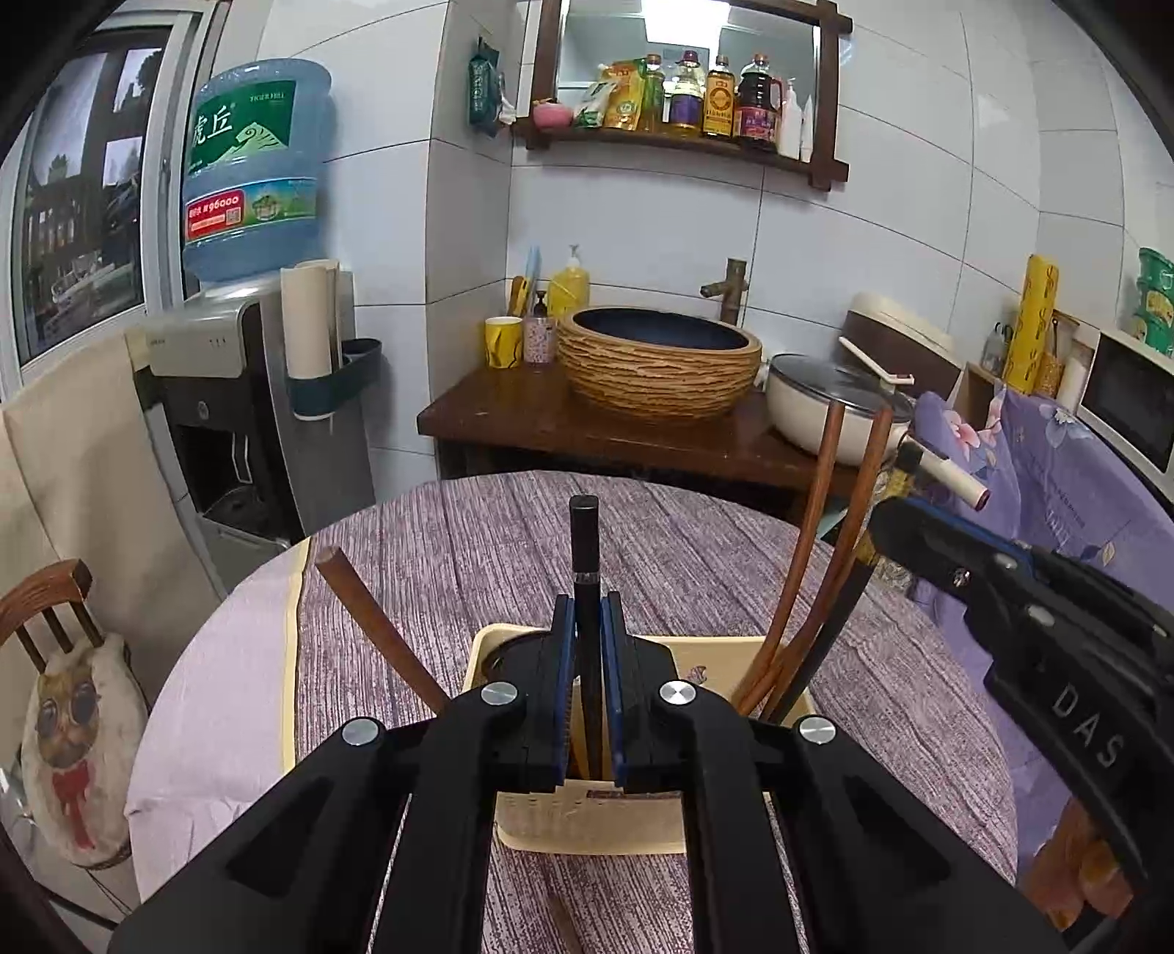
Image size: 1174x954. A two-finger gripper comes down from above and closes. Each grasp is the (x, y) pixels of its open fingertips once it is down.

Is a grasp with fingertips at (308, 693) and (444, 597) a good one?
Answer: Yes

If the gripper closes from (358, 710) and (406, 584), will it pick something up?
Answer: Yes

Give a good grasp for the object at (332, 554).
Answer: [[363, 684], [399, 604]]

